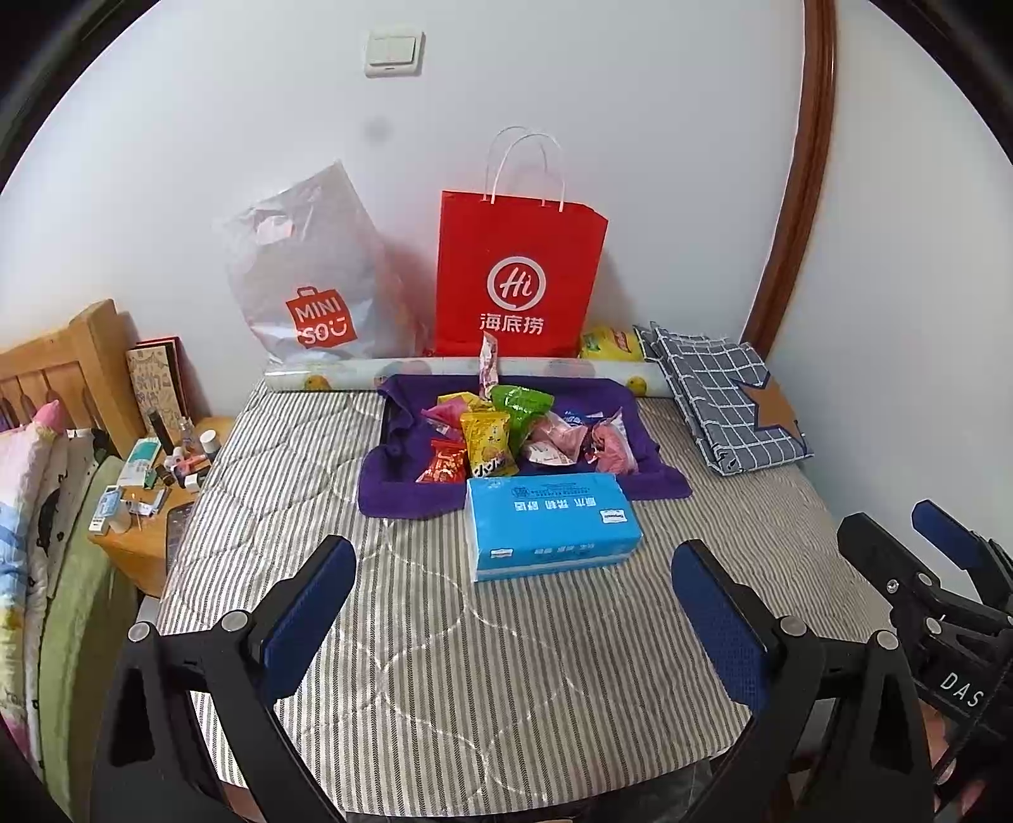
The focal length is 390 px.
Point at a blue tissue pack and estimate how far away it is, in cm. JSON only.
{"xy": [543, 524], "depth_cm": 33.6}
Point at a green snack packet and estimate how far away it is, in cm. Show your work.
Location: (518, 401)
Edge pixels: (489, 393), (532, 424)
Size in pixels = √((532 - 489)² + (424 - 393)²) = 53 px
Real size ≈ 6.2 cm
Depth = focal length × real size / size in pixels = 390 × 6.2 / 53 = 45.6 cm
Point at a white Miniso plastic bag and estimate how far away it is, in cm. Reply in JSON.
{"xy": [314, 287], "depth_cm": 44.4}
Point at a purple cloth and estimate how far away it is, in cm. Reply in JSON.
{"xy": [388, 490], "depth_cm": 37.3}
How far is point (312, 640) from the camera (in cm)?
7.4
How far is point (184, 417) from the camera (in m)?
0.596
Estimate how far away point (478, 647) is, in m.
0.294
